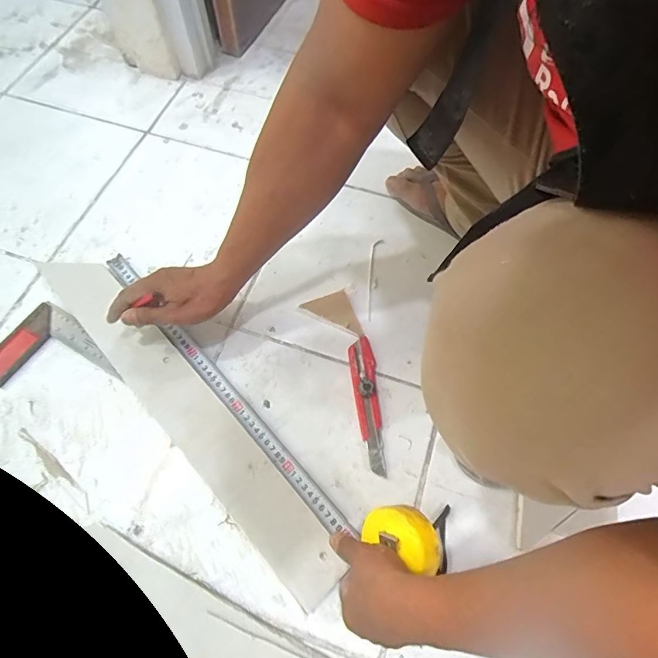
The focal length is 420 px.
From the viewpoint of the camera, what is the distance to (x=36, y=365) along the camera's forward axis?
535 millimetres

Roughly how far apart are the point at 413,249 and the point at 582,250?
0.459m

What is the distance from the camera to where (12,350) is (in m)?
0.537

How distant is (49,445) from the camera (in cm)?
49.9

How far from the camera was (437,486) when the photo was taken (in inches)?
19.12

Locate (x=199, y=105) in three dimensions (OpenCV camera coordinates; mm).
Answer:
(-236, -407, 755)

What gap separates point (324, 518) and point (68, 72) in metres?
0.895

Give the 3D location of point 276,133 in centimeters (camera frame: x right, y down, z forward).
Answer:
(-4.6, -17.2, 36.4)

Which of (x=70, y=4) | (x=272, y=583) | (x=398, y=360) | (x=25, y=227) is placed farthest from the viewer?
(x=70, y=4)

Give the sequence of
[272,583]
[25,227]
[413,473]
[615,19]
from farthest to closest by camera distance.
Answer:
[25,227] > [413,473] > [272,583] > [615,19]

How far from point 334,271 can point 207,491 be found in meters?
0.335

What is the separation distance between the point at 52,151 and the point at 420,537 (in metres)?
0.767

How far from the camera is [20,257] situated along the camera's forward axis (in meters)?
0.608

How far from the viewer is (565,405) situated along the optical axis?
0.165 metres

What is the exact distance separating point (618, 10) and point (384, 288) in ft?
1.478

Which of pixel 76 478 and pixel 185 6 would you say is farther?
pixel 185 6

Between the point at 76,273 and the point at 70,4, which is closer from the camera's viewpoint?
the point at 76,273

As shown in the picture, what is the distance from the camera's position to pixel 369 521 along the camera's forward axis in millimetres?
426

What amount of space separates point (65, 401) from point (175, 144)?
45.8 centimetres

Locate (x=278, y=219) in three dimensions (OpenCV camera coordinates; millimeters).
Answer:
(-50, -109, 411)

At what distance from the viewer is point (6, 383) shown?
1.722 feet

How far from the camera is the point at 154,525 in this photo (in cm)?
46.5

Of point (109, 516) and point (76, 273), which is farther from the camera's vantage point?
point (76, 273)
